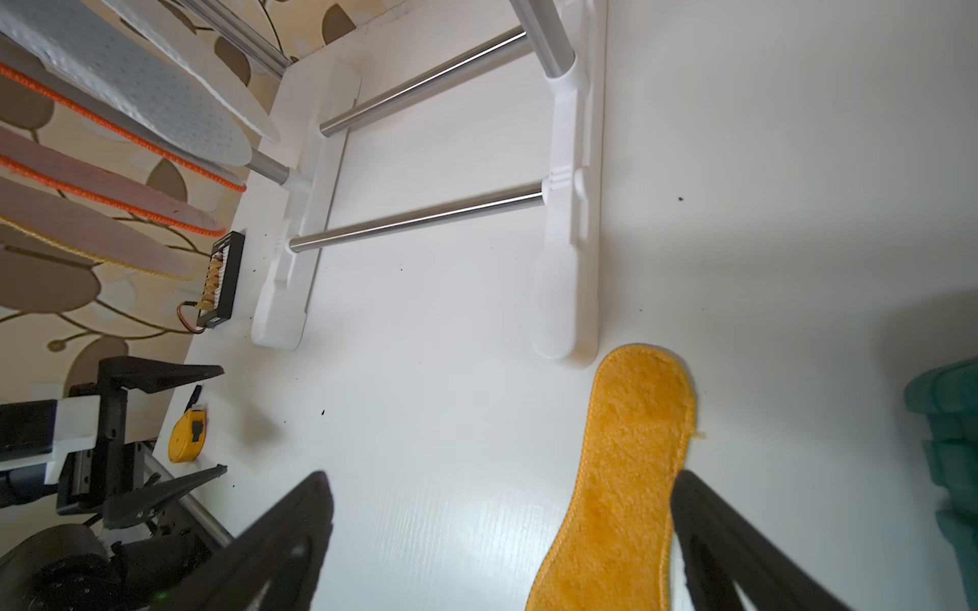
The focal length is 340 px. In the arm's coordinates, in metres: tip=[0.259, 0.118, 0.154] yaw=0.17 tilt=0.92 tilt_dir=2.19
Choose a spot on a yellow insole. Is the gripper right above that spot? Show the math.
Yellow insole: pixel (606, 563)
Going straight down, the gripper lands at: (611, 458)
Gap right in the image ≈ -0.008 m
Gap up in the image ≈ -0.052 m
Image right, in the arm's axes = (cos(yaw), sin(yaw)) = (cos(0.17), sin(0.17)) = (0.986, 0.169)
Image up, in the arm's axes = (-sin(yaw), cos(yaw)) = (-0.169, 0.986)
Move = gap right × image right + gap up × image up = -0.008 × (0.986, 0.169) + (-0.052) × (-0.169, 0.986) = (0.001, -0.053) m
New position = tip + move = (0.259, 0.118) + (0.001, -0.053) = (0.260, 0.065) m
Length of the move = √(0.001² + (-0.053)²) = 0.053 m
Lined up (within 0.02 m)? 0.053 ≥ 0.02, so no
